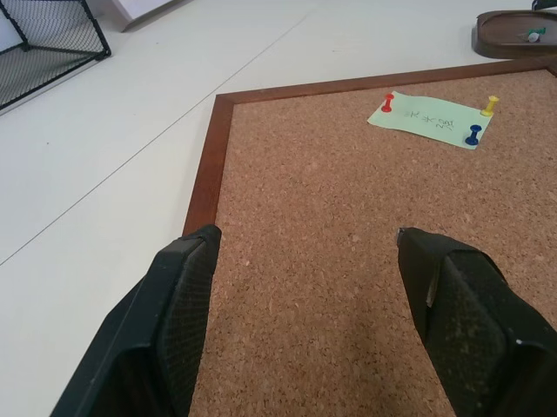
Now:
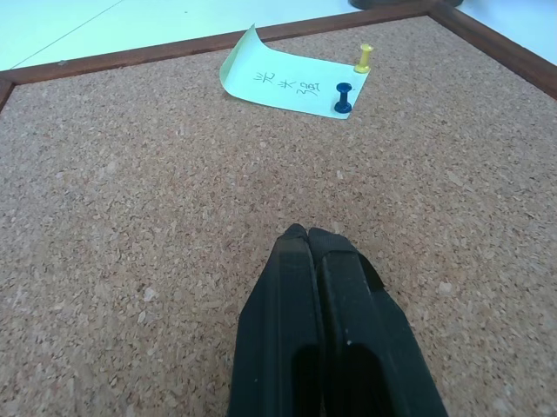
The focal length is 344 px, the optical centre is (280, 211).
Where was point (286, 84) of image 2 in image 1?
[428, 119]
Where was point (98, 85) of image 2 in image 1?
[290, 108]
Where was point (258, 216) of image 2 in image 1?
[416, 205]
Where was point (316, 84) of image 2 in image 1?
[450, 121]
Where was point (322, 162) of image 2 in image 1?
[457, 177]
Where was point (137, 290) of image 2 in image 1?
[348, 235]
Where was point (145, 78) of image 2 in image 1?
[323, 106]
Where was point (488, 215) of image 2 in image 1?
out of view
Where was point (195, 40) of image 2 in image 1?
[355, 80]
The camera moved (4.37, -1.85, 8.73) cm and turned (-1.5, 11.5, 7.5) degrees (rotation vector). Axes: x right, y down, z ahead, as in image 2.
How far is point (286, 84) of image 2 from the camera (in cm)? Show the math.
In image 1: (428, 119)
Lens distortion: small
Without the rotation = (428, 119) rotated by (1.5, -11.5, -7.5) degrees = (340, 102)
Shift in x = 340 - 286 = 54 px
Pixels from centre = 340 - 280 = 60 px
Depth = (focal length × move right - pixels from centre × move ahead) / shift = (344 × 4.37 - 60 × 8.73) / 54 = (1503.28 - 523.8) / 54 = 979.48 / 54 = 18.1 cm
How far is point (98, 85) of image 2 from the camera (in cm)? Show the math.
In image 1: (290, 108)
Lens distortion: small
Without the rotation = (290, 108) rotated by (1.5, -11.5, -7.5) degrees = (206, 100)
Shift in x = 206 - 98 = 108 px
Pixels from centre = 206 - 280 = -74 px
Depth = (focal length × move right - pixels from centre × move ahead) / shift = (344 × 4.37 - (-74) × 8.73) / 108 = (1503.28 - (-646.02)) / 108 = 2149.3 / 108 = 19.9 cm
